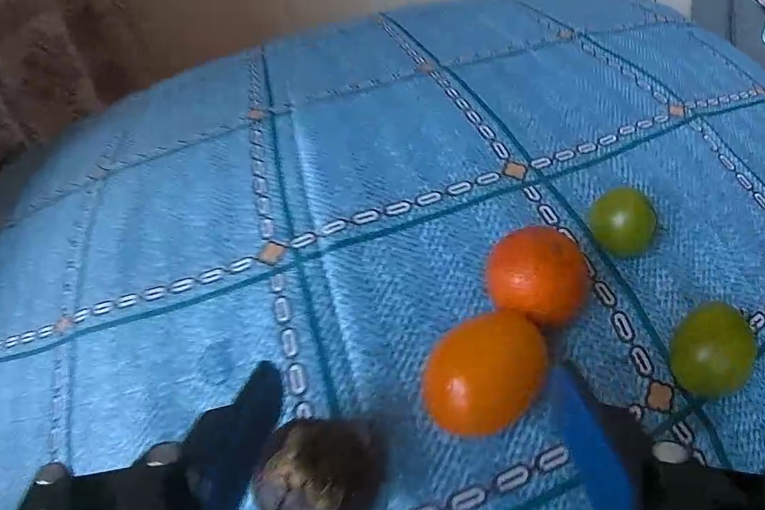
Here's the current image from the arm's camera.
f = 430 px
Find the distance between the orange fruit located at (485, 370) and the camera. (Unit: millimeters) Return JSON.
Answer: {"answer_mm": 120}
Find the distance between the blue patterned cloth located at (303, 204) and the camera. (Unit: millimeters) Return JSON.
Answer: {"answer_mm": 207}
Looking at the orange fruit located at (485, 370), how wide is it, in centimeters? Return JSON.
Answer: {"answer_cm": 4}
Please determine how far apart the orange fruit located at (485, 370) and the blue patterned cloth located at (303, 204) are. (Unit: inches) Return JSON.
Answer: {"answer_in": 5}
